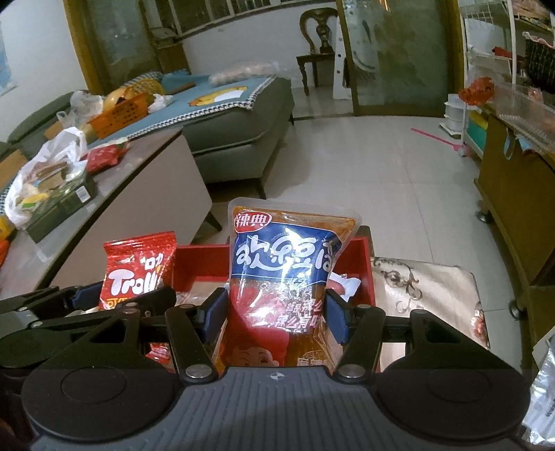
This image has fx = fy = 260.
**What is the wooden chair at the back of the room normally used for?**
It is normally used for sitting on.

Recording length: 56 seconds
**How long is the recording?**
The recording is 56 seconds long.

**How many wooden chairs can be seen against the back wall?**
One chair

**how about the spot located at 427,288, is it farther than 20 centimeters from the camera**
yes

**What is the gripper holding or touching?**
It is holding a shiny plastic packet with a blue patch and white lettering between its black fingers.

**How far off is the red box located at 363,264 from whoever took this picture? Tell me briefly.**
Looks like 29.4 centimeters.

